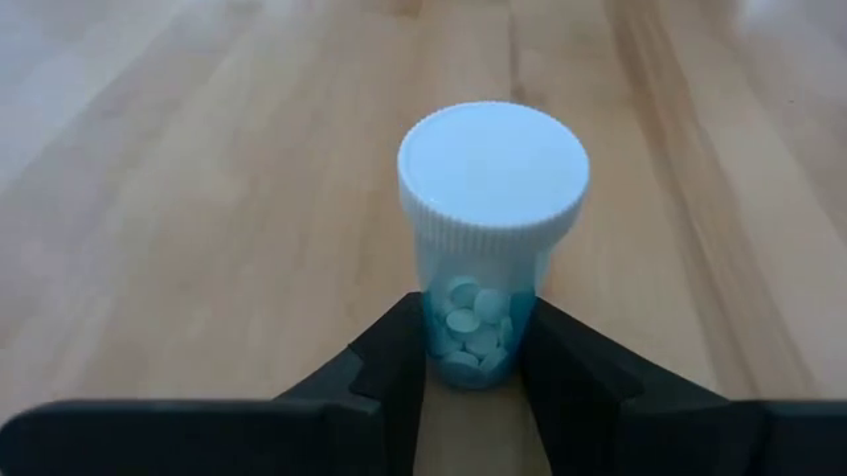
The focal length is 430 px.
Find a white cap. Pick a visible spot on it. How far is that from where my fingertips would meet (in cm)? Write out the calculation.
Where the fingertips would meet: pixel (466, 317), depth ≈ 11.0 cm
White cap: pixel (492, 160), depth ≈ 6.4 cm
Forward = object depth - fingertip depth = 6.4 - 11.0 = -4.6 cm
Right of the fingertips ≈ 0.0 cm
Down from the fingertips ≈ -3.1 cm
Total distance = sqrt(forward^2 + right^2 + down^2) = sqrt((-4.6)^2 + 0.0^2 + (-3.1)^2) = 5.5 cm
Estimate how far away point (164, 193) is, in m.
0.152
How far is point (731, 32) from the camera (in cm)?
20.4
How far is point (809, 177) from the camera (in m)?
0.142
